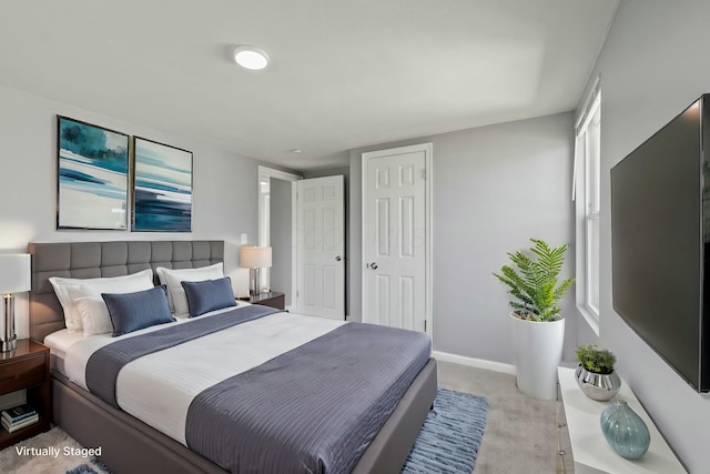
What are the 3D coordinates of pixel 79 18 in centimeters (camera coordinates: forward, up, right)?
(154, 108, -137)

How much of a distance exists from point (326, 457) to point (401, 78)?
2.20 m

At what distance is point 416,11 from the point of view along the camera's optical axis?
1.52m

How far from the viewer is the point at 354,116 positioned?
2.84m

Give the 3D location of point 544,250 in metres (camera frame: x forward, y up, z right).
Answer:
(2.64, -0.11, 1.60)

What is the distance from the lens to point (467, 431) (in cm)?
208

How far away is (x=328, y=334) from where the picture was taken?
2.31m

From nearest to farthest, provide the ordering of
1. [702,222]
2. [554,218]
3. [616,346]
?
[702,222], [616,346], [554,218]

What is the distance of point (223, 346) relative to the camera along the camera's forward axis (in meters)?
2.02

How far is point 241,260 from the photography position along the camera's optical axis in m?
3.88

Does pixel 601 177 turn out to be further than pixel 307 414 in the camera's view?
Yes

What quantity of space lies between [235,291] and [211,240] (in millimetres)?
744

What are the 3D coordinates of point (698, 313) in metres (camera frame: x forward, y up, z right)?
(0.71, -0.17, 0.78)

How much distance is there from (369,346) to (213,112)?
2.35m

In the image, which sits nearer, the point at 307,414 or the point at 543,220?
the point at 307,414

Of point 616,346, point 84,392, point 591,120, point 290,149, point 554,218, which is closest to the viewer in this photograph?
point 616,346

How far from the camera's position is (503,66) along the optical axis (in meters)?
2.02

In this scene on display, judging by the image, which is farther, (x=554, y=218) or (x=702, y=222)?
(x=554, y=218)

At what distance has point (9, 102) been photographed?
2.24m

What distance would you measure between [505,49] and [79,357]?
3245 millimetres

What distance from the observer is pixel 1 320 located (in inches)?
86.7

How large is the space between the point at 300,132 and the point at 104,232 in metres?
2.03

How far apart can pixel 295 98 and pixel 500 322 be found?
2.77 meters
